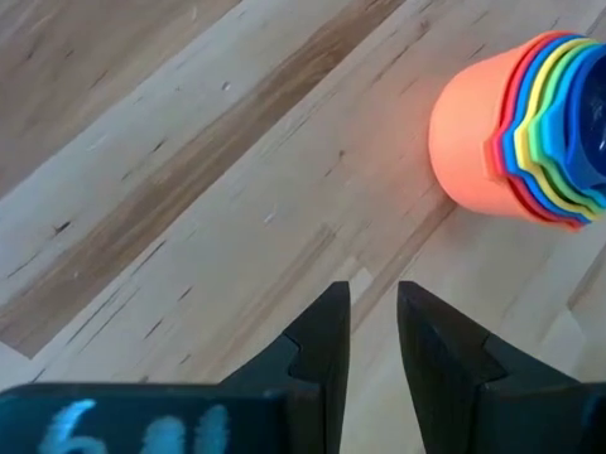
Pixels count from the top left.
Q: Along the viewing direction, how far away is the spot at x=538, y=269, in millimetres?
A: 250
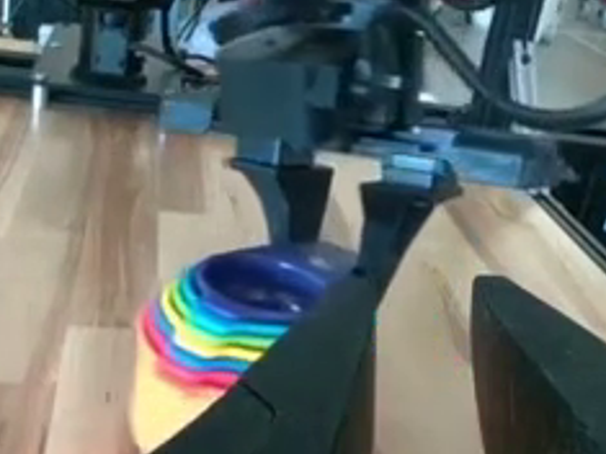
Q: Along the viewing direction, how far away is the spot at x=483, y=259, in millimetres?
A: 582
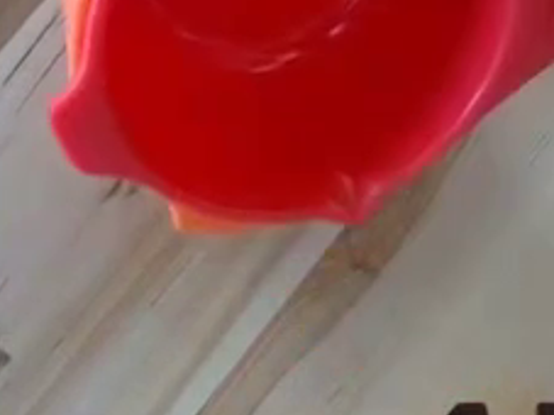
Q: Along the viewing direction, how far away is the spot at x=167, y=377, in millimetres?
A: 210
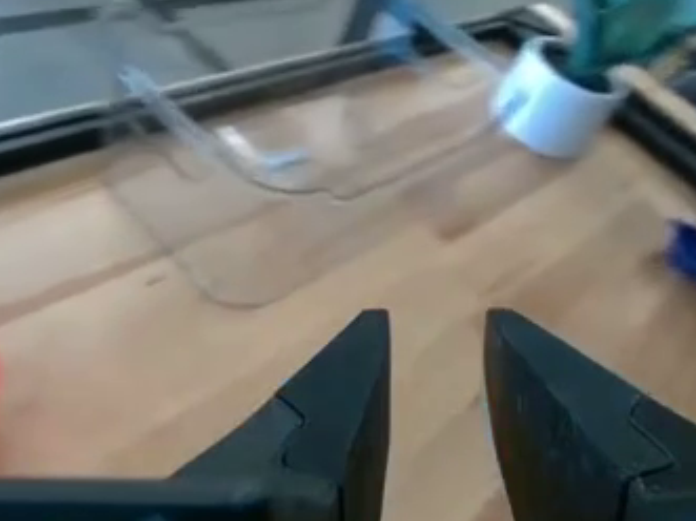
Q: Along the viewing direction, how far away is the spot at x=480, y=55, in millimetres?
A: 729
